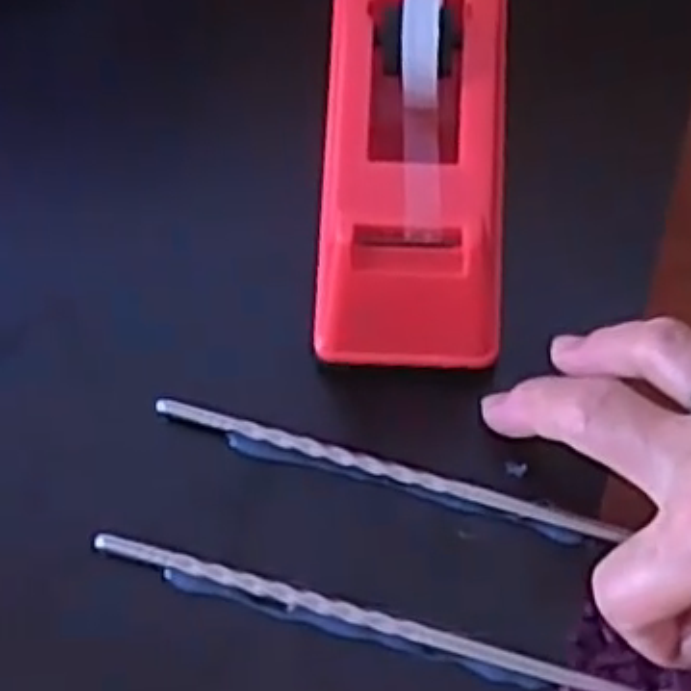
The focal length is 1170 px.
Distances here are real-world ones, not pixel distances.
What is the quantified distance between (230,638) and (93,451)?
0.255ft

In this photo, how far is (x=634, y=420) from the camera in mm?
319

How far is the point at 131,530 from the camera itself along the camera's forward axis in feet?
1.19

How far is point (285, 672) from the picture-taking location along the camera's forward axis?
0.34 m

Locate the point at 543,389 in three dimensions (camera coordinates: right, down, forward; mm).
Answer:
(59, 13, 343)

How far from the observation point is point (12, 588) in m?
0.36

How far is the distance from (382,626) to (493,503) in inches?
2.09

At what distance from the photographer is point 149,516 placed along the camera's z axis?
364mm

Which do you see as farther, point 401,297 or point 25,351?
point 25,351

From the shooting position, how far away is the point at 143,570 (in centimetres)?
35.6

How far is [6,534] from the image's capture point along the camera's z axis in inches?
14.39

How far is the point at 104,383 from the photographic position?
15.43 inches

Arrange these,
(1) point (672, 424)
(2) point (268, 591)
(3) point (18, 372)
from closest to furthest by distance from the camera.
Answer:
(1) point (672, 424), (2) point (268, 591), (3) point (18, 372)

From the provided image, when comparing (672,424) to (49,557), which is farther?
(49,557)

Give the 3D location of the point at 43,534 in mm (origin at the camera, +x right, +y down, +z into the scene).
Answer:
(-92, 58, 364)

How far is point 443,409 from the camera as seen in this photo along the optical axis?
391mm

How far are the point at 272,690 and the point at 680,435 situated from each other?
0.445ft

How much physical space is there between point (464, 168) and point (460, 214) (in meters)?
0.03

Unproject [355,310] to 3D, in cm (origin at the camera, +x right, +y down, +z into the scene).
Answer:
(0.3, -1.1, 36.4)

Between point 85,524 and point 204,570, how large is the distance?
0.135 ft

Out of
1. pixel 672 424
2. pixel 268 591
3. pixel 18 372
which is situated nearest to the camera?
pixel 672 424
